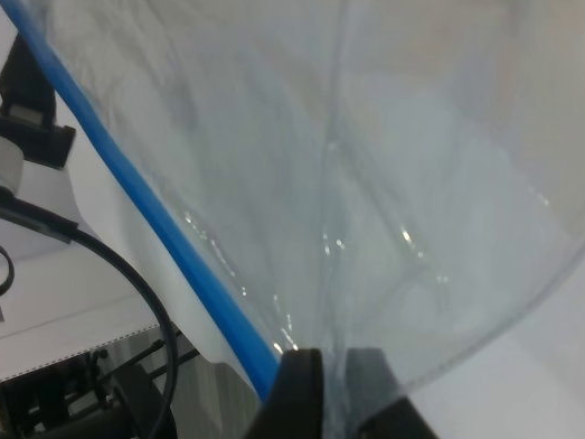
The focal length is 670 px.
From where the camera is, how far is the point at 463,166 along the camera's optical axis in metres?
0.243

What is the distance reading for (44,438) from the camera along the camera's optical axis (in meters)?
0.615

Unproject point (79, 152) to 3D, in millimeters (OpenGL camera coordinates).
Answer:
(-257, 80, -827)

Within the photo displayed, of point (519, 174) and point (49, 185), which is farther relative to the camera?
point (49, 185)

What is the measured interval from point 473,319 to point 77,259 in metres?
1.132

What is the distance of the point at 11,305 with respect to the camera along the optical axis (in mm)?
1258

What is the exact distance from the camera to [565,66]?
19.8 centimetres

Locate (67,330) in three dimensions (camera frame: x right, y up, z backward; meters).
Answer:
(-0.432, -0.214, -1.311)

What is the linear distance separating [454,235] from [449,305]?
30 millimetres

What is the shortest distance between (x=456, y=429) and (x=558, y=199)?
0.127m

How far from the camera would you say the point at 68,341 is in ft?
4.309

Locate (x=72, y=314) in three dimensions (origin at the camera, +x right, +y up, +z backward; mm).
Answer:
(-424, -182, -1315)

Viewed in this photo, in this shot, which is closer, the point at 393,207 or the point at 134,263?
the point at 393,207

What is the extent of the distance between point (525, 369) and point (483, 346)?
0.058 feet

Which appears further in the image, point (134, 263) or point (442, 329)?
point (134, 263)

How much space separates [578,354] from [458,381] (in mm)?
69

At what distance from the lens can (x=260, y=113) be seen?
34.7 cm

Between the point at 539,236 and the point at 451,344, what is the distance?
0.233ft

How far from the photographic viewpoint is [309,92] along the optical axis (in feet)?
1.041

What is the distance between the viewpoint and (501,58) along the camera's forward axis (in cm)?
21.8

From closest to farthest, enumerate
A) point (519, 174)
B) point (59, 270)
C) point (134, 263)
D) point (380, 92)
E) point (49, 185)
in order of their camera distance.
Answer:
1. point (519, 174)
2. point (380, 92)
3. point (134, 263)
4. point (49, 185)
5. point (59, 270)

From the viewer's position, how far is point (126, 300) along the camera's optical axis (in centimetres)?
134.6

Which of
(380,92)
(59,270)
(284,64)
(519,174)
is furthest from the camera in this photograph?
(59,270)
